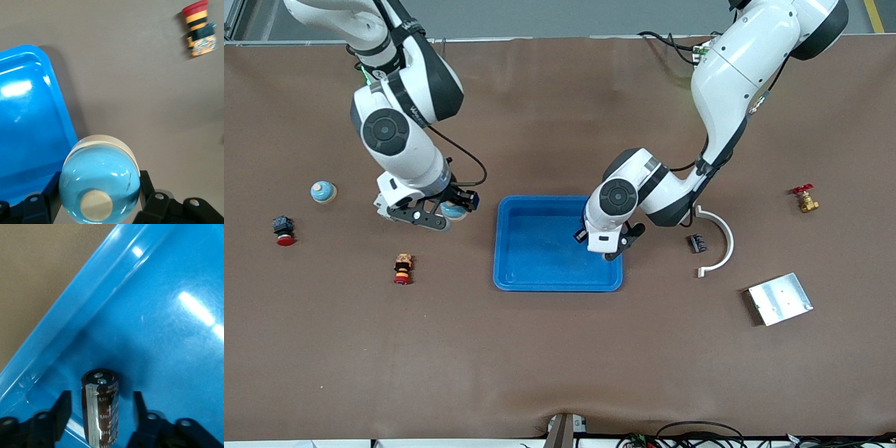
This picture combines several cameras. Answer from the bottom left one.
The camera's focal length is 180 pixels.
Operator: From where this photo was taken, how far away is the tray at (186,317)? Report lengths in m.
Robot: Roughly 0.136 m from the viewpoint.
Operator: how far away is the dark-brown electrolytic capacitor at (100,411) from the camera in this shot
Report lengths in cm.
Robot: Its depth is about 13.4 cm.
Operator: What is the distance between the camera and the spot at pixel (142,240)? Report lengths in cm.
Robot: Looks like 10.5 cm.
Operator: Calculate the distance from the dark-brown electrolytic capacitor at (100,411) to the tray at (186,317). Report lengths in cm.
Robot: Around 9.5 cm, point to point.
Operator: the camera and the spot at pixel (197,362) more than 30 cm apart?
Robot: No.
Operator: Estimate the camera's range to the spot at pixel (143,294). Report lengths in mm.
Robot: The spot at pixel (143,294) sits about 133 mm away.
